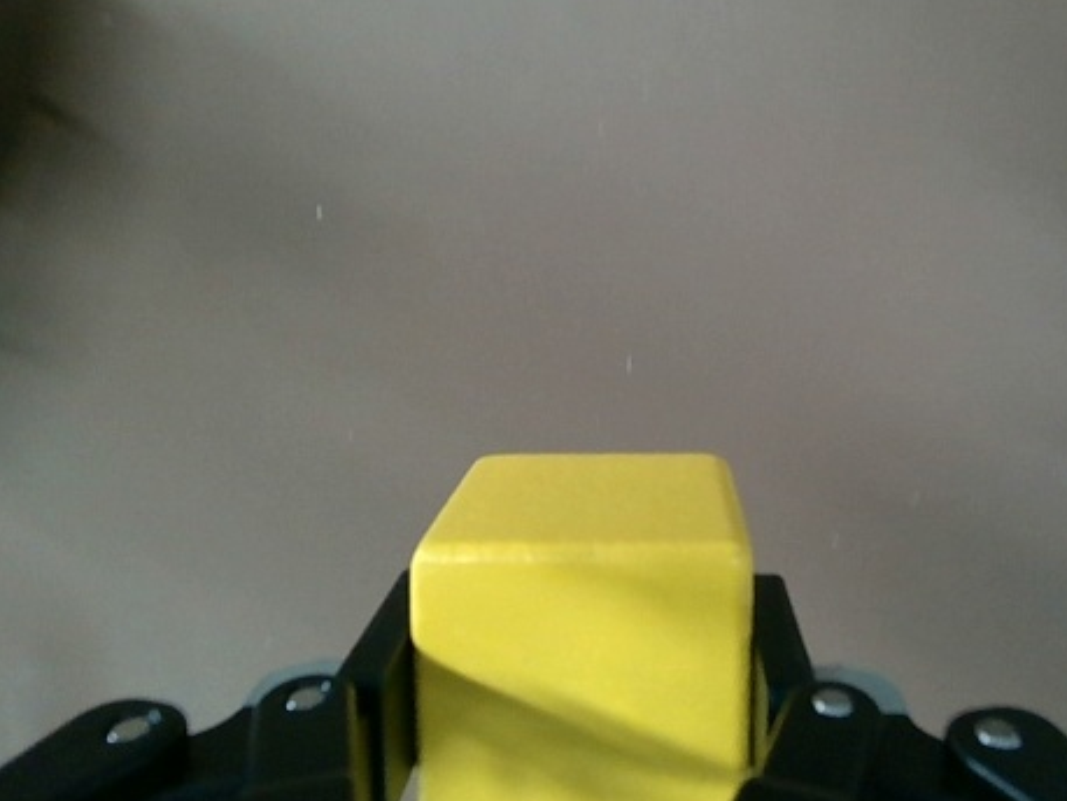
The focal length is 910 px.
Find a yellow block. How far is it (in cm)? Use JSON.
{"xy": [576, 580], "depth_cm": 13.1}
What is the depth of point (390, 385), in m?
0.585
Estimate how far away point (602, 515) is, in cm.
14.4
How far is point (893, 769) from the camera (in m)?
0.105
